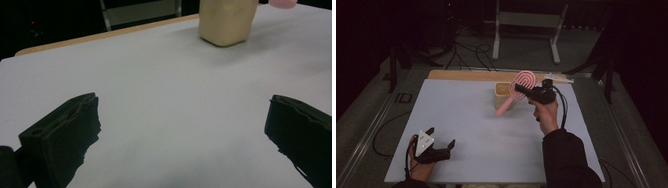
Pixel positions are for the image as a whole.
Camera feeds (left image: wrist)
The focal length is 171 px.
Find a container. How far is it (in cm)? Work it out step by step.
Position in the image: (225, 21)
Edge pixels: (199, 23), (251, 23)
Size in pixels = 251 - 199 = 52 px
Real size ≈ 9.7 cm
Depth = focal length * real size / size in pixels = 171 * 9.7 / 52 = 31.9 cm
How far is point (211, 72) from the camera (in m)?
0.266
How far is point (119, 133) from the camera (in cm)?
18.4
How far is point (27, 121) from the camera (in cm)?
20.4
